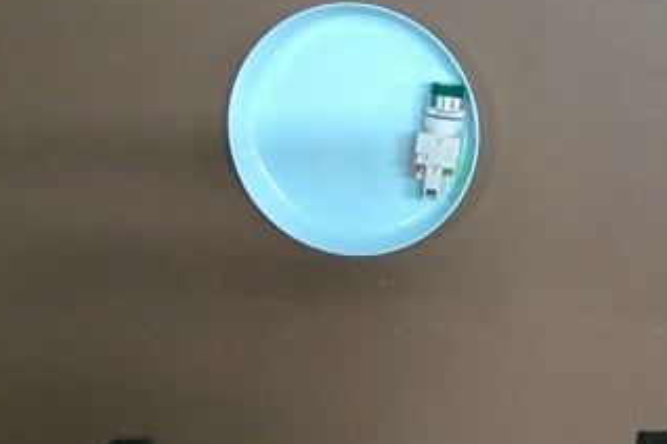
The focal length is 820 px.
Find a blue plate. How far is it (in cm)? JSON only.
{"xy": [330, 91], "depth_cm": 59.8}
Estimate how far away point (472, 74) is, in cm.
58.4
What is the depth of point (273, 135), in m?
0.608
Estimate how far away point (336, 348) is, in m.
0.636
